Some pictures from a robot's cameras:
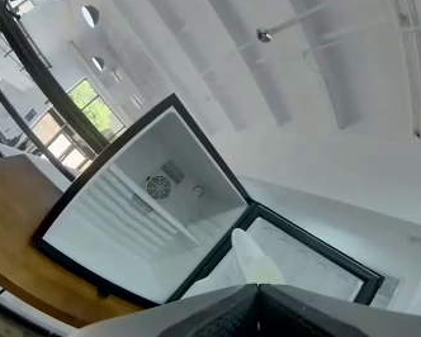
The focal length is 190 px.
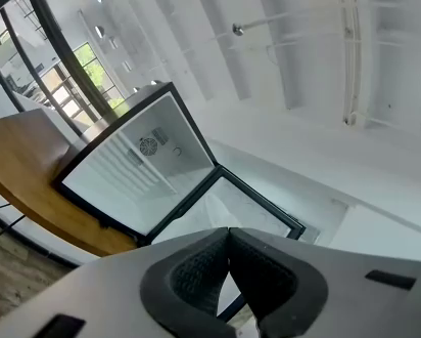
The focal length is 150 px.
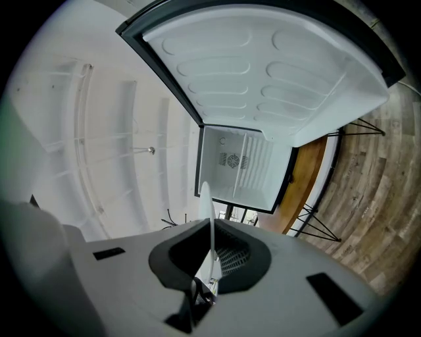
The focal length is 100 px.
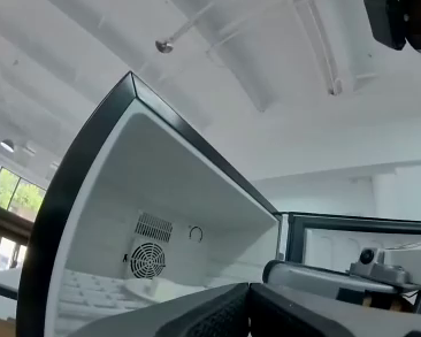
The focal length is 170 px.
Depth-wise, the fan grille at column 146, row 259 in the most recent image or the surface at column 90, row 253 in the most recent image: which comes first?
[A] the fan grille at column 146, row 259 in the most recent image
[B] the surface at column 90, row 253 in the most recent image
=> [B] the surface at column 90, row 253 in the most recent image
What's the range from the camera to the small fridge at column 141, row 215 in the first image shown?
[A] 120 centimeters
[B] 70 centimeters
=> [B] 70 centimeters
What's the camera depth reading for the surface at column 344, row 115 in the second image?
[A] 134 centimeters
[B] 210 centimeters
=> [B] 210 centimeters
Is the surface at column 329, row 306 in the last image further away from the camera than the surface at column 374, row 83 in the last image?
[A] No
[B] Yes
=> [A] No
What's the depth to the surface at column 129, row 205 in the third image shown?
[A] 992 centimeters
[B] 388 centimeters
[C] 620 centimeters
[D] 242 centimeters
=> [D] 242 centimeters
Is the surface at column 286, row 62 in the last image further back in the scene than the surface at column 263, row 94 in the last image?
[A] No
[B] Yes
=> [A] No
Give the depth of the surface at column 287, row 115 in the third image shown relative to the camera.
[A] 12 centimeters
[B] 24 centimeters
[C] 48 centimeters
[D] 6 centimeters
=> [B] 24 centimeters
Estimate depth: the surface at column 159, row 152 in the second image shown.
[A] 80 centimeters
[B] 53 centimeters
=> [A] 80 centimeters
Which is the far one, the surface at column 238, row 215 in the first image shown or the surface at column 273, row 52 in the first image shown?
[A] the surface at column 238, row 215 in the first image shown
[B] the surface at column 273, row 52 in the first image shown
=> [B] the surface at column 273, row 52 in the first image shown
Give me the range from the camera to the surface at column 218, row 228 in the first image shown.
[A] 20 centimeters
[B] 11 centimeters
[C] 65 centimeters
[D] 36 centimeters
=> [C] 65 centimeters
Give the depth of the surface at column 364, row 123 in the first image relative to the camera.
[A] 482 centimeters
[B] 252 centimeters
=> [B] 252 centimeters
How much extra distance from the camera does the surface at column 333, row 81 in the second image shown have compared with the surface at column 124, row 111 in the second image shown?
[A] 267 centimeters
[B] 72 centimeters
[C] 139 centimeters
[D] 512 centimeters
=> [C] 139 centimeters
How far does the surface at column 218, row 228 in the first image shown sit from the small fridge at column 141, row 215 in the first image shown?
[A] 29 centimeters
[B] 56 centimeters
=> [A] 29 centimeters
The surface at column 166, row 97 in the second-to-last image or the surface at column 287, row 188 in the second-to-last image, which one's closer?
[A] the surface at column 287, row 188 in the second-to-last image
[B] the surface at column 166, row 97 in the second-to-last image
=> [A] the surface at column 287, row 188 in the second-to-last image
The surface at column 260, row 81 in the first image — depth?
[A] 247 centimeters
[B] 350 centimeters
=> [B] 350 centimeters
